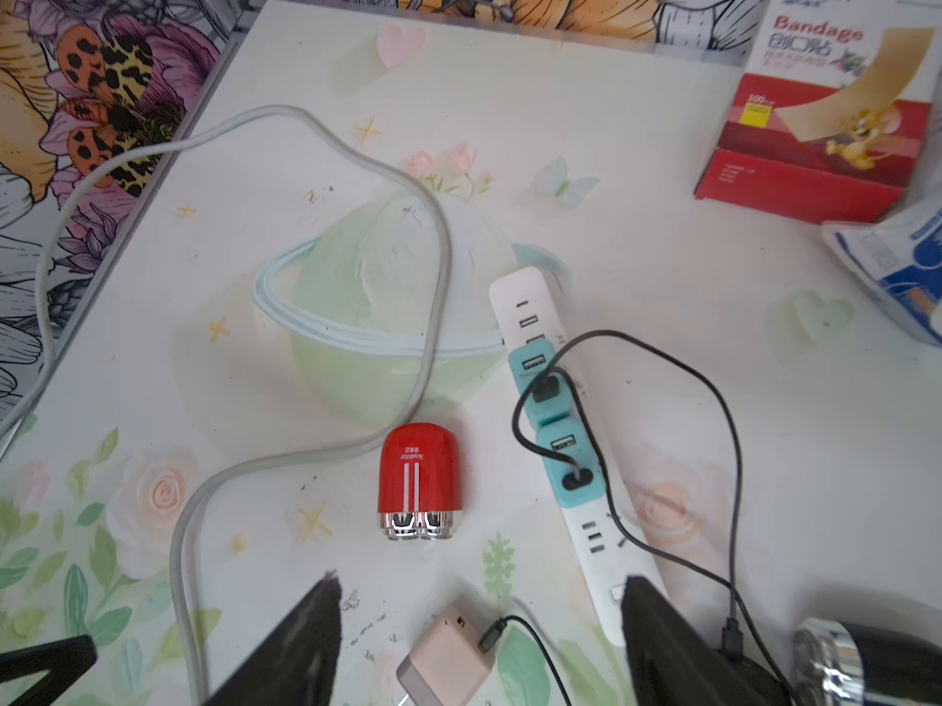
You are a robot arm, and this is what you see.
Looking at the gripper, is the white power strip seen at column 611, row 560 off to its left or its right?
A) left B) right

B

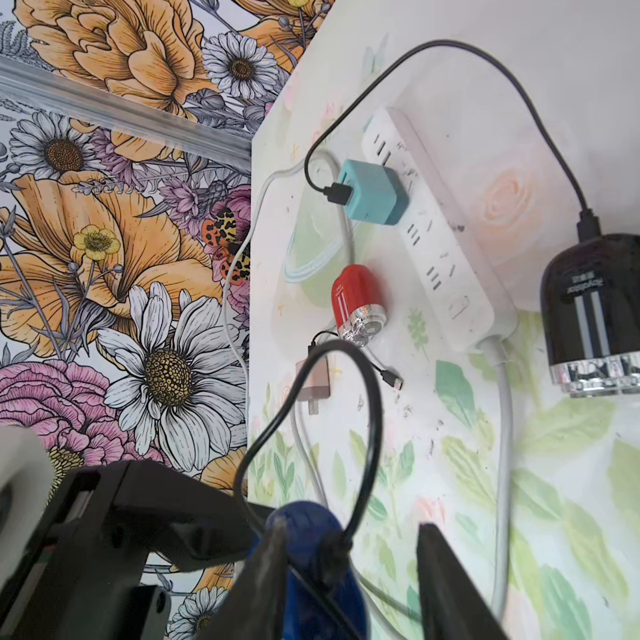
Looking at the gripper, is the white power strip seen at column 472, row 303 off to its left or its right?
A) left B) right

B

